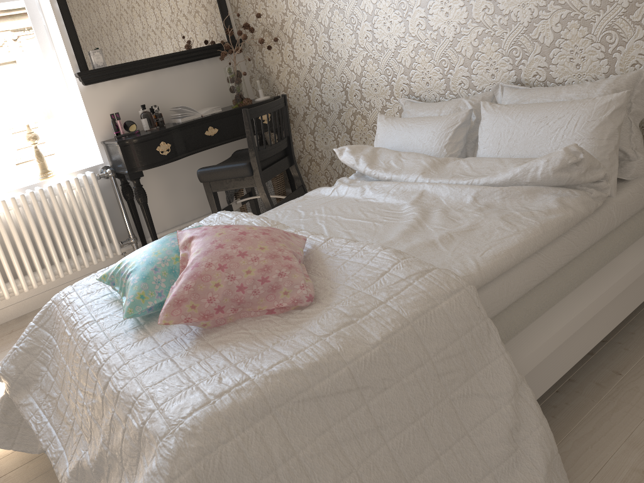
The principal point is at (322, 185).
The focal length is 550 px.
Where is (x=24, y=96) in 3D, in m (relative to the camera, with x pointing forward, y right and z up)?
(3.06, -1.64, 0.49)

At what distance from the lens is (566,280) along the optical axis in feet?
4.91

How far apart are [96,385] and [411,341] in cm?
72

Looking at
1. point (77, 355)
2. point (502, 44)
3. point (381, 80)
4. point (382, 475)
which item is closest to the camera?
point (382, 475)

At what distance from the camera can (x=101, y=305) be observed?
5.19 ft

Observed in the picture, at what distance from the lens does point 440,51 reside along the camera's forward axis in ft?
8.18

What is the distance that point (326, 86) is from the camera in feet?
10.6

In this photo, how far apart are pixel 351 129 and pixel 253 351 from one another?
7.18 ft

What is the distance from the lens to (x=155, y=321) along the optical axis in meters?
1.39

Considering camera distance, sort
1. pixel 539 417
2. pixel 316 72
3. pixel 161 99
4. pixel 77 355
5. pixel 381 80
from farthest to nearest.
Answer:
pixel 161 99
pixel 316 72
pixel 381 80
pixel 77 355
pixel 539 417

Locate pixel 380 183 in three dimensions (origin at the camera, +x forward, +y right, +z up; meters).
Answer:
(2.08, 0.22, 0.01)

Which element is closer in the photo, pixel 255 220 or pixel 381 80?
pixel 255 220

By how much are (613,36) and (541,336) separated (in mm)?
1124

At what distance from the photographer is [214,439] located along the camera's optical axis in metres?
0.93

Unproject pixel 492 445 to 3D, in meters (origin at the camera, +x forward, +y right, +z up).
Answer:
(1.10, 0.34, -0.51)

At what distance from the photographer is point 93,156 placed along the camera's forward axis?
3.54m

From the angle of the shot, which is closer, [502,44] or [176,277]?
[176,277]

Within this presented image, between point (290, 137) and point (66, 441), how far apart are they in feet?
6.76

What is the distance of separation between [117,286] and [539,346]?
3.67ft

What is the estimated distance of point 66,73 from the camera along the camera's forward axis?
3.40m

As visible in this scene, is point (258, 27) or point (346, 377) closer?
point (346, 377)

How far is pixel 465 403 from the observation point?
1.12 m

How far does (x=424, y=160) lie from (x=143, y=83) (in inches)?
84.1
